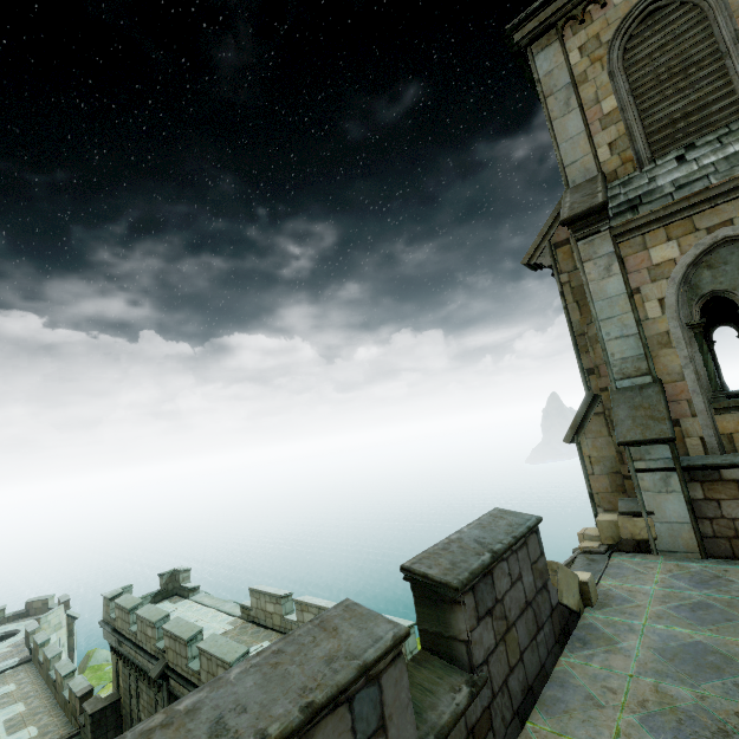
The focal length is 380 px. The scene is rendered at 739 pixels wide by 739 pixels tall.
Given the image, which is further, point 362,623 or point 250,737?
point 362,623

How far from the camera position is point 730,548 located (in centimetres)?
661

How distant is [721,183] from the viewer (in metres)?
7.03

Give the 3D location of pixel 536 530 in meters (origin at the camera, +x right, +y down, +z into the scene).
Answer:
(2.27, 2.20, 5.16)

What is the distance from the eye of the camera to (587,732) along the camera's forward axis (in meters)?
3.63

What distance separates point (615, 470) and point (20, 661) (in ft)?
130

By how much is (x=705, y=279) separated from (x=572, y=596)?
253 inches

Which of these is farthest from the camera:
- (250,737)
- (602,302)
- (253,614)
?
(253,614)

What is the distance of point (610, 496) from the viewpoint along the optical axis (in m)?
8.91

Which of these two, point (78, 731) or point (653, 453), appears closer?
point (653, 453)

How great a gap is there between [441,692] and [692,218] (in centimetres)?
908

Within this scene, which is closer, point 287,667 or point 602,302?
point 287,667

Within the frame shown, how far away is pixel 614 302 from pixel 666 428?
111 inches

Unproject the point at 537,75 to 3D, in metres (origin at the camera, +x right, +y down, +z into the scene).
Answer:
(4.48, -7.87, 10.16)

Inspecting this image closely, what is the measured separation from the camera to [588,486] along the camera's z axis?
9186 mm

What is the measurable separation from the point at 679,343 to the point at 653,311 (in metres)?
0.79

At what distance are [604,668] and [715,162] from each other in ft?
29.2

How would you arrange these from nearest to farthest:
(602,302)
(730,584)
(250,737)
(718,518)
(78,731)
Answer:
(250,737)
(730,584)
(718,518)
(602,302)
(78,731)

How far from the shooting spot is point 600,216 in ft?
26.5

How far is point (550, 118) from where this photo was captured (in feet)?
32.6

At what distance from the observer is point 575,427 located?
30.7 feet

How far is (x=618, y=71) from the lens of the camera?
8.92m

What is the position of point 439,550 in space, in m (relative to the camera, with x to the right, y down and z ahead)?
(0.78, 2.03, 4.24)
